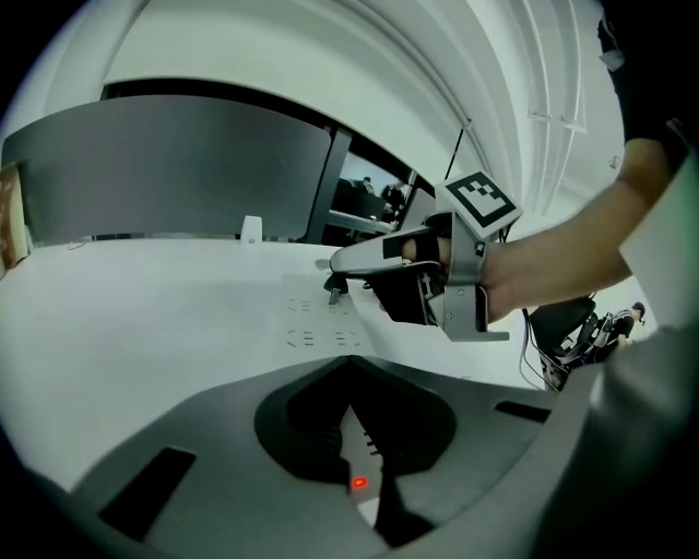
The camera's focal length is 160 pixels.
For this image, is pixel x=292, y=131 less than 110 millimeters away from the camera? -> No.
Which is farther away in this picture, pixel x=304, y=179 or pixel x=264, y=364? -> Pixel x=304, y=179.
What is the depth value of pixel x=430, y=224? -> 138 millimeters.
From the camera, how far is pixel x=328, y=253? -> 396 millimeters.
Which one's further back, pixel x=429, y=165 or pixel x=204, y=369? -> Pixel x=429, y=165.
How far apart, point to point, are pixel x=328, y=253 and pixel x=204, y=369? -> 334 millimeters.
